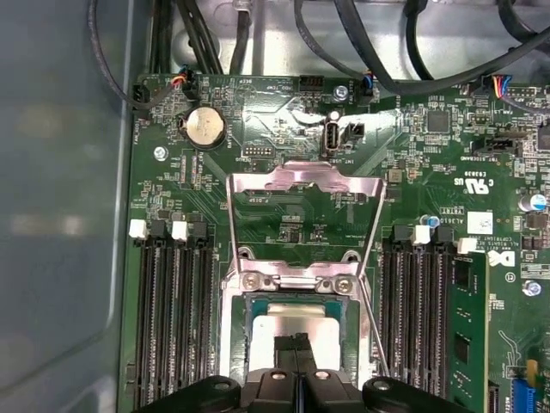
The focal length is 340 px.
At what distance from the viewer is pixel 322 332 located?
16.6cm

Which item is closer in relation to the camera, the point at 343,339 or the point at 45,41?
the point at 45,41

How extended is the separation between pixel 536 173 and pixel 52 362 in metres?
0.239

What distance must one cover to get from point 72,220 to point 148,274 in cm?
5.0

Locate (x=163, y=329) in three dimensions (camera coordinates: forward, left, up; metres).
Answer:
(0.174, 0.056, -0.061)

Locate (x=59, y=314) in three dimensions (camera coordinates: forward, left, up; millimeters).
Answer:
(131, 83, -40)

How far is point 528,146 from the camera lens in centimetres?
17.8

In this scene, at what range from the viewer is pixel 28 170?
0.367ft

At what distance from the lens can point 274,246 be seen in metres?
0.177

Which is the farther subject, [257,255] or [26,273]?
[257,255]

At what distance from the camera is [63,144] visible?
0.129 metres

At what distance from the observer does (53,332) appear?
0.127 meters

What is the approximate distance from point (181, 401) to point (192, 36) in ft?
0.604

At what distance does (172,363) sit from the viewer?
17.3cm

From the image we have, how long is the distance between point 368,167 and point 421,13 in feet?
0.331

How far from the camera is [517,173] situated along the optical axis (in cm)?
17.7
